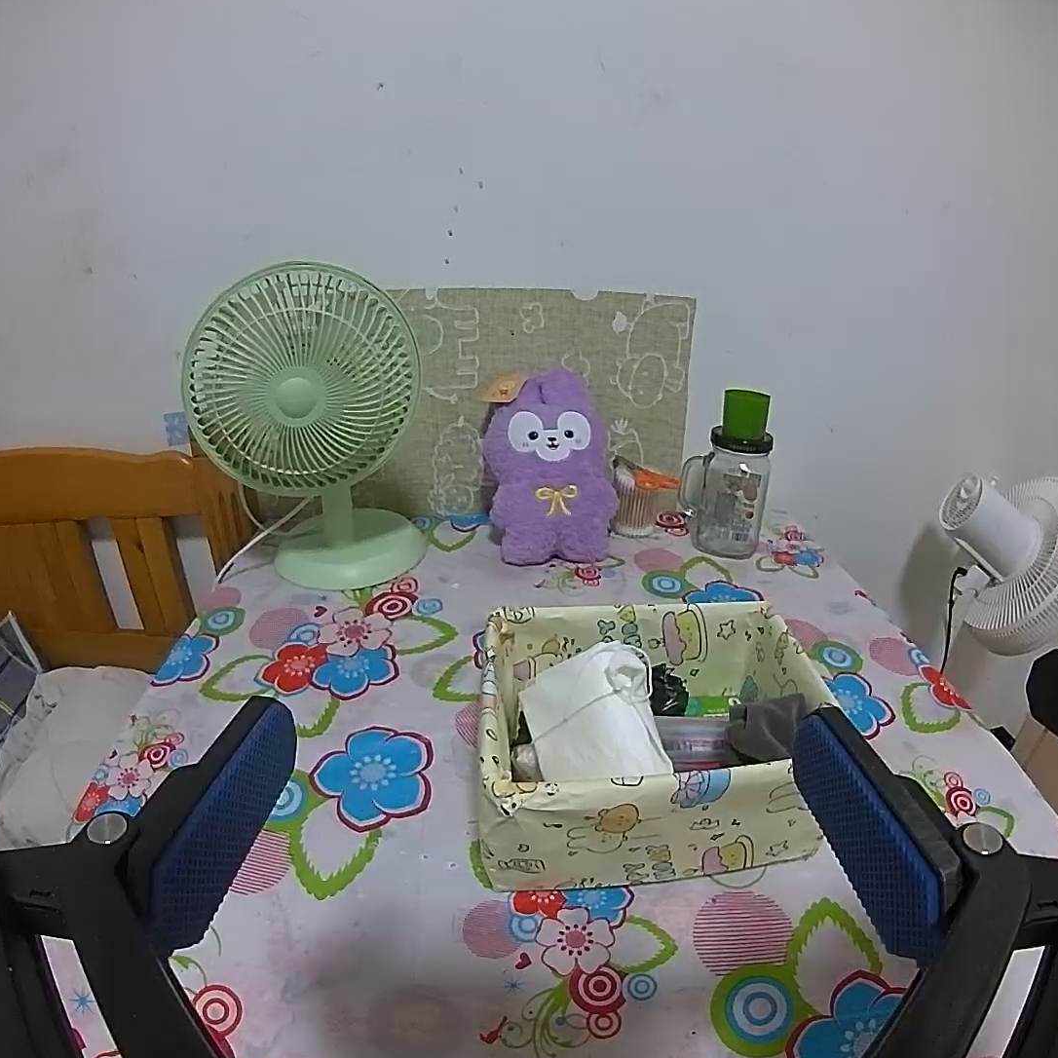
Where should a robot be, left or right of the green desk fan, to pull it away from the side edge of the picture it's nearest? -> right
Suppose the purple plush toy is to be moved into the green desk fan's column of the photo. Is the needed shift toward the right? -> no
